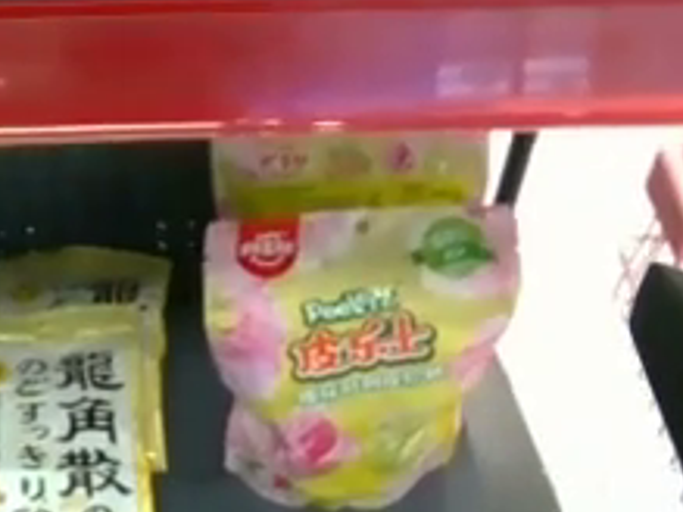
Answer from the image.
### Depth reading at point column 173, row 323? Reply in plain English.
It's 740 millimetres away.

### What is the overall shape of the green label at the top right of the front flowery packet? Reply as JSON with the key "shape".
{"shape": "oval"}

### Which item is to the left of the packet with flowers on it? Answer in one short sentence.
A packet with large black East Asian characters is to the left of it.

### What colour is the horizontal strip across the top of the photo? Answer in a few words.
Red

